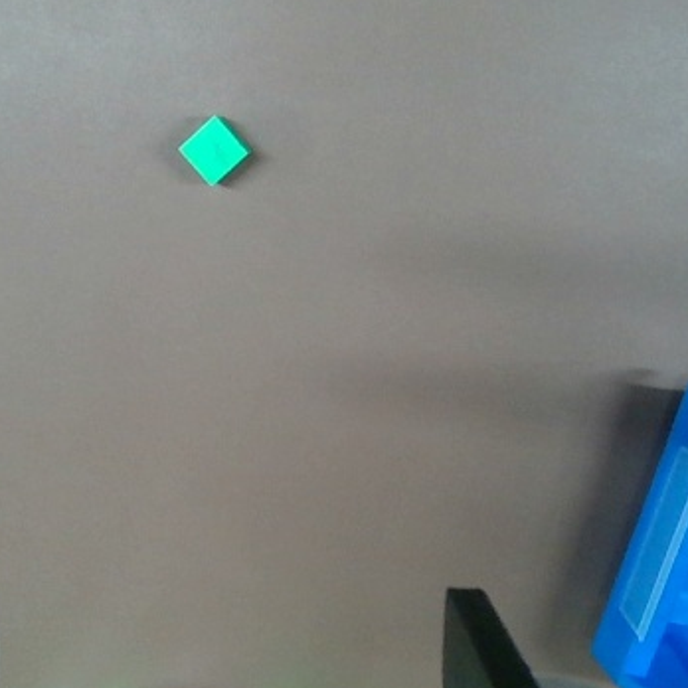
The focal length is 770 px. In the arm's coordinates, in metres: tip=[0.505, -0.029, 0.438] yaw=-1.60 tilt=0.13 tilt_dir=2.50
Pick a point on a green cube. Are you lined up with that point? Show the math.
Green cube: pixel (212, 149)
Spot straight below the gripper: (297, 317)
Gap right in the image: about -0.055 m
Gap up in the image: about 0.124 m
Image right, in the arm's axes = (cos(yaw), sin(yaw)) = (cos(-1.60), sin(-1.60)) = (-0.029, -1.000)
Image up, in the arm's axes = (-sin(yaw), cos(yaw)) = (1.000, -0.029)
Move = gap right * image right + gap up * image up = -0.055 * (-0.029, -1.000) + 0.124 * (1.000, -0.029) = (0.126, 0.051) m
New position = tip + move = (0.505, -0.029) + (0.126, 0.051) = (0.631, 0.022) m
Distance to move = sqrt(0.126^2 + 0.051^2) = 0.136 m
Lined up (within 0.02 m)? 0.136 >= 0.02, so no
